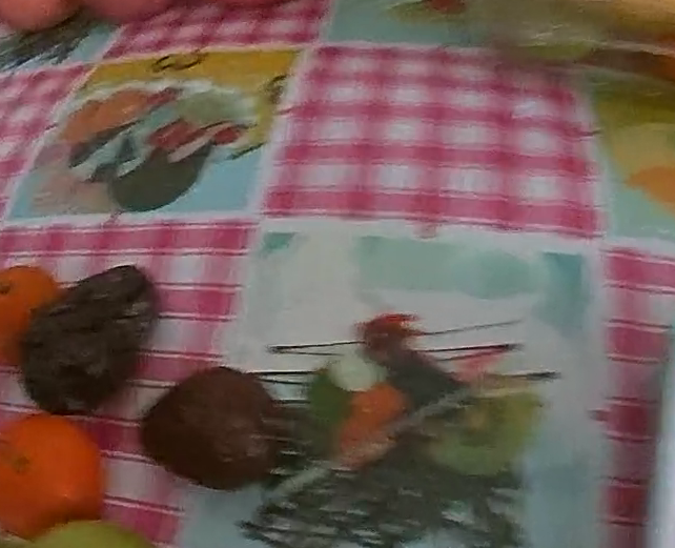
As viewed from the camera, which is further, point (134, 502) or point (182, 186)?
point (182, 186)

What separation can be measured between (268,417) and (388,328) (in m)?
0.06

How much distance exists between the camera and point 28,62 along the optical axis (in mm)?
352

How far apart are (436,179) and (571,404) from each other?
0.319 ft

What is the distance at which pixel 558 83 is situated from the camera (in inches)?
10.86

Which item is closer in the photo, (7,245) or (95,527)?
(95,527)

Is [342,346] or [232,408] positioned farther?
[342,346]

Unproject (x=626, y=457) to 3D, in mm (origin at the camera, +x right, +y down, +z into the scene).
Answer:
(87, 50, 174)

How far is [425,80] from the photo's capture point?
282 millimetres

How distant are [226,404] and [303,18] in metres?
0.24

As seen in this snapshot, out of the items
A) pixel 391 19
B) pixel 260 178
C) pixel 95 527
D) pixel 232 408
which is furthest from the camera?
pixel 391 19

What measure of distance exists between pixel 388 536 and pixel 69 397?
104mm

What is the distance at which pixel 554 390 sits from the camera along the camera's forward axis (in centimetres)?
18.9

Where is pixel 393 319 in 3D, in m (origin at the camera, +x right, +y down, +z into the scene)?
(0.018, 0.014, 0.209)

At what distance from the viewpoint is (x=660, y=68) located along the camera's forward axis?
0.871 feet

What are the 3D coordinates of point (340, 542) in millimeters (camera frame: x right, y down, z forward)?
(1, 74, 169)

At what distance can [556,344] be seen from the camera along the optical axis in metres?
0.20

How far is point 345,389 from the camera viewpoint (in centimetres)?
19.7

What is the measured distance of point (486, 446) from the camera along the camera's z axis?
0.595 ft

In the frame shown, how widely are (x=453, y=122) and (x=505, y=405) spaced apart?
12.4 cm

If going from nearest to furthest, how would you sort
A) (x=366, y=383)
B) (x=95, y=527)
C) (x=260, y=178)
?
(x=95, y=527), (x=366, y=383), (x=260, y=178)

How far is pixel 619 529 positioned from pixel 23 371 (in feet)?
0.61

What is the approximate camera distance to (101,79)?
31.9cm
